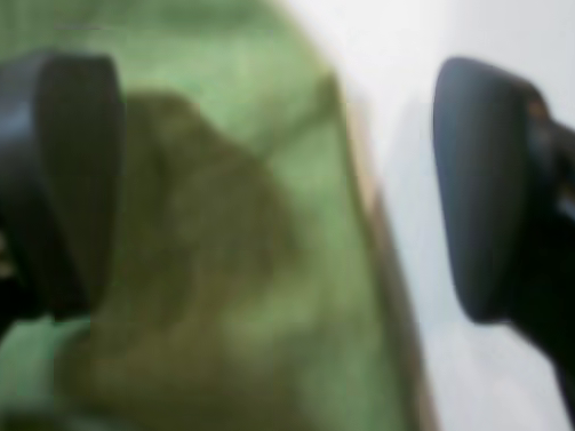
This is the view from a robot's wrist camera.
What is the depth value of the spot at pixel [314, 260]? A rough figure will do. About 12 cm
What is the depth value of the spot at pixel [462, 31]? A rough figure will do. About 12 cm
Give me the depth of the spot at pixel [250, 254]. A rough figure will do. About 12 cm
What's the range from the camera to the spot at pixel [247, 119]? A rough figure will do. About 12 cm
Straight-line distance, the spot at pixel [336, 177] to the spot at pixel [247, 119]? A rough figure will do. About 2 cm
